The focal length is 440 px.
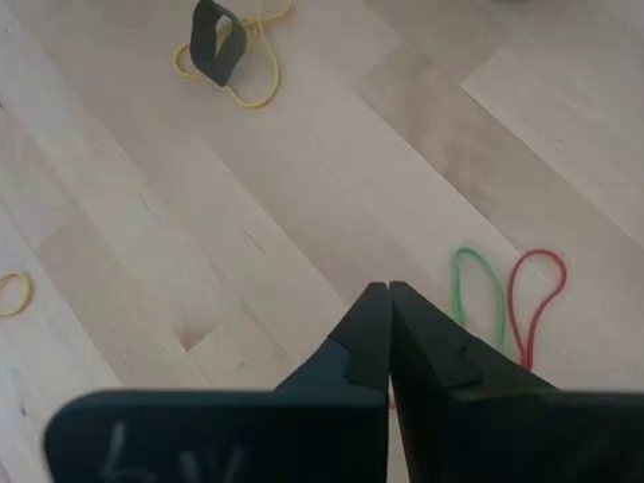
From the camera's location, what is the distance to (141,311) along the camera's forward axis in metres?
0.283

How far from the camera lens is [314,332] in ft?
0.847

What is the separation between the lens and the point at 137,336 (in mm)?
281

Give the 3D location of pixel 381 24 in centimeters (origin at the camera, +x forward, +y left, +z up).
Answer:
(28.3, -3.9, 14.2)

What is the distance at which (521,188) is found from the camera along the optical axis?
247 mm

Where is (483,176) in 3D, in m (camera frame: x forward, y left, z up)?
(0.253, -0.096, 0.038)

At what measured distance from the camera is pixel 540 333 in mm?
232

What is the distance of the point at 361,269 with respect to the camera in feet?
0.849

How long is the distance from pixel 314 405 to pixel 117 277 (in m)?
0.286

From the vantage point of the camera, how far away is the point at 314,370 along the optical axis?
0.064 m

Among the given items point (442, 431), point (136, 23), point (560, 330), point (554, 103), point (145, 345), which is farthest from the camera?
point (136, 23)

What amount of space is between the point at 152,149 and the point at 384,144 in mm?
159

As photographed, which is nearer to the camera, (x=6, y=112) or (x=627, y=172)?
(x=627, y=172)

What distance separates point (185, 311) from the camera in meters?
0.277

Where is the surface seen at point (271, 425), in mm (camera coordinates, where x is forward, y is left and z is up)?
(34, 4, -14)

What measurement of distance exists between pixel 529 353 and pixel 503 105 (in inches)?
5.73

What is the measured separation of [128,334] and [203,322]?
2.04 inches

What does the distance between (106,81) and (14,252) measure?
5.45 inches

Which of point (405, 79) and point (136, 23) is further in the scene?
point (136, 23)

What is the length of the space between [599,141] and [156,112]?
28.4 centimetres

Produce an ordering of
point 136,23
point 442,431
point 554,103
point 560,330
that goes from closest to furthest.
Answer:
point 442,431, point 560,330, point 554,103, point 136,23

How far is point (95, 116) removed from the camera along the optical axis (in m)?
0.317

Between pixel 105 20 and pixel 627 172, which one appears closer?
pixel 627 172
